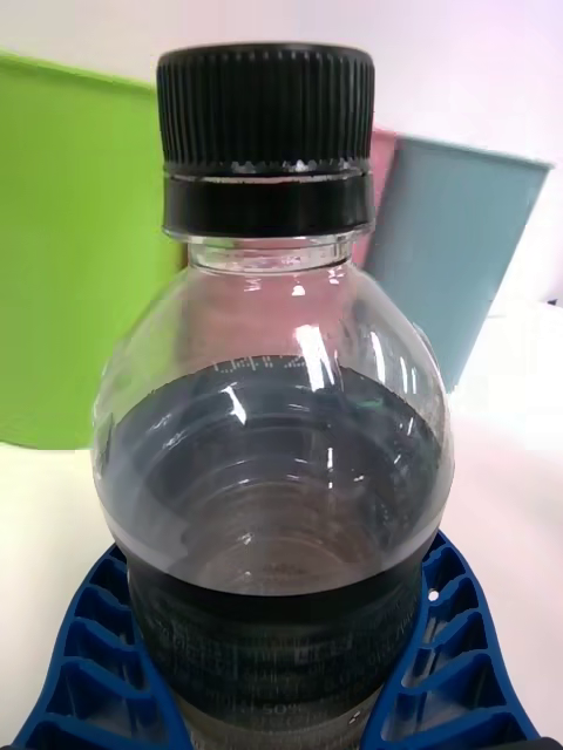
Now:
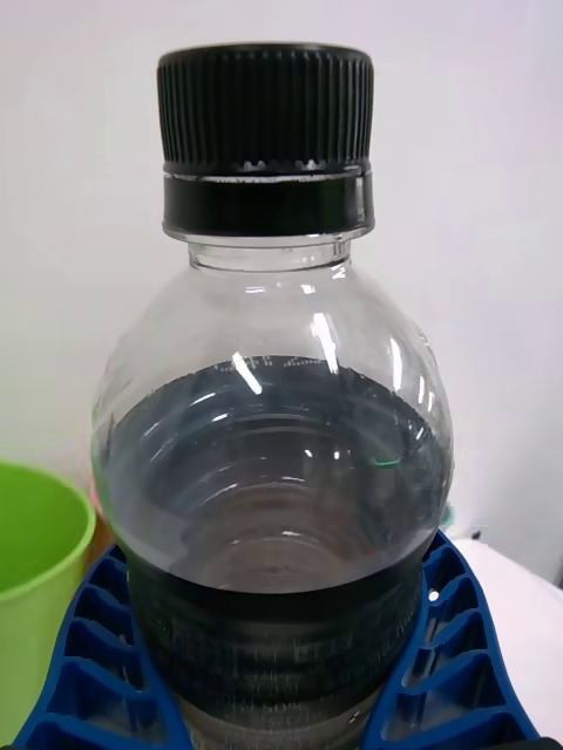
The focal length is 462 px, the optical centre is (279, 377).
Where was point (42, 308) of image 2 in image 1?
out of view
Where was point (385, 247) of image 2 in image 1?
out of view
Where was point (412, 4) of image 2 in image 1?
out of view
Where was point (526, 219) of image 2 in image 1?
out of view
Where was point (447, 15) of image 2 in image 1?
out of view
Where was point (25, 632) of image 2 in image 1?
[156, 134]
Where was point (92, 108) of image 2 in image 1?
out of view
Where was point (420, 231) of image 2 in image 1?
out of view
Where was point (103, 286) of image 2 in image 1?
out of view
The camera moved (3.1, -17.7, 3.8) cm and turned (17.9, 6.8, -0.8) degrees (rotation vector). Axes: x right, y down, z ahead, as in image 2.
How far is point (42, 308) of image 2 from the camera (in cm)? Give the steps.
Same point in image 1: out of view, so can't triangulate
Depth by eye ≈ 33.6 cm
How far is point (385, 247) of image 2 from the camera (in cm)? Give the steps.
Same point in image 1: out of view, so can't triangulate
Depth by eye ≈ 51.5 cm
